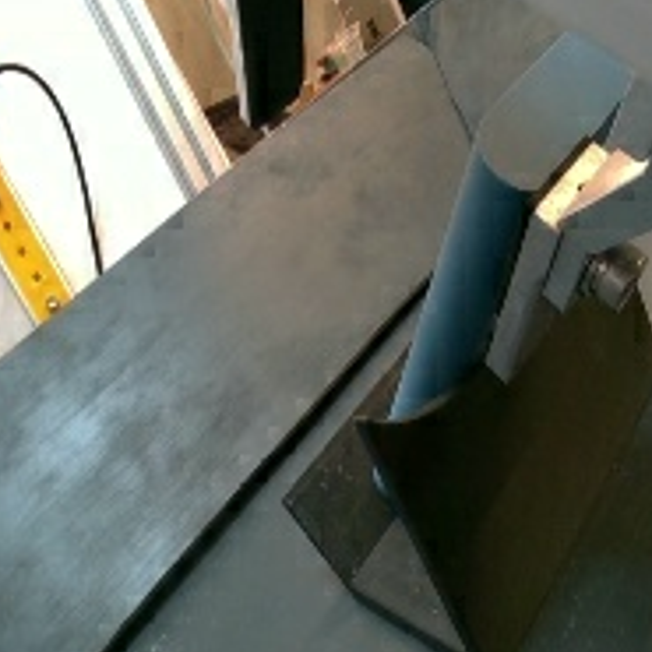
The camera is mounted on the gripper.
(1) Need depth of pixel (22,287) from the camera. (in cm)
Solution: 48.3
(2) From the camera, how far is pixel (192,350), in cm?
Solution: 41.4
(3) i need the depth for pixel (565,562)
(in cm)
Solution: 17.6
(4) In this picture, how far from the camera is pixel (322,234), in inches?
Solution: 18.4
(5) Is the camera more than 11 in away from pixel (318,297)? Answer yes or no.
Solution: yes
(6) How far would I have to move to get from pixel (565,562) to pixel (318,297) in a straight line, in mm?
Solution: 281
